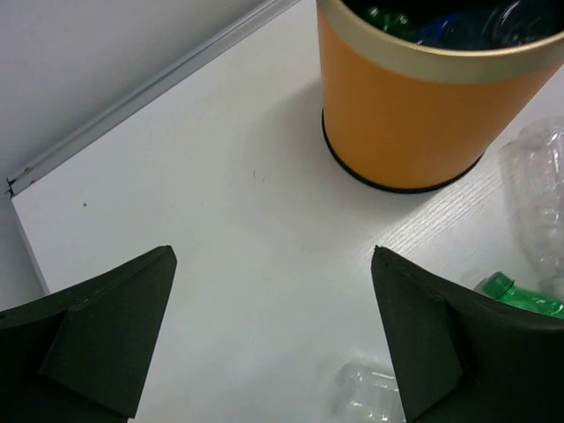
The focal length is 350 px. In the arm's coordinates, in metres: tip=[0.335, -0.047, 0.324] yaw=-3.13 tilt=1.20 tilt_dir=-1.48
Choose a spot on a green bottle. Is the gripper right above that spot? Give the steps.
Green bottle: pixel (520, 294)
Spot straight below the gripper: (328, 302)
Offset right in the picture ≈ 0.216 m
Offset up in the picture ≈ 0.001 m
Picture right, in the arm's axes = (cos(yaw), sin(yaw)) = (cos(-3.13), sin(-3.13)) = (-1.000, -0.012)
Picture up, in the arm's axes = (-sin(yaw), cos(yaw)) = (0.012, -1.000)
Move = offset right × picture right + offset up × picture up = 0.216 × (-1.000, -0.012) + 0.001 × (0.012, -1.000) = (-0.216, -0.004) m
Target = tip + move = (0.335, -0.047) + (-0.216, -0.004) = (0.119, -0.051) m
Length of the move = √((-0.216)² + (-0.004)²) = 0.216 m
Lined up (within 0.02 m)? 0.216 ≥ 0.02, so no
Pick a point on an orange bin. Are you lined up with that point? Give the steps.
Orange bin: pixel (405, 115)
Spot straight below the gripper: (328, 302)
Offset right in the picture ≈ 0.088 m
Offset up in the picture ≈ 0.141 m
Picture right, in the arm's axes = (cos(yaw), sin(yaw)) = (cos(-3.13), sin(-3.13)) = (-1.000, -0.012)
Picture up, in the arm's axes = (-sin(yaw), cos(yaw)) = (0.012, -1.000)
Move = offset right × picture right + offset up × picture up = 0.088 × (-1.000, -0.012) + 0.141 × (0.012, -1.000) = (-0.086, -0.142) m
Target = tip + move = (0.335, -0.047) + (-0.086, -0.142) = (0.249, -0.189) m
Length of the move = √((-0.086)² + (-0.142)²) = 0.166 m
Lined up (within 0.02 m)? 0.166 ≥ 0.02, so no
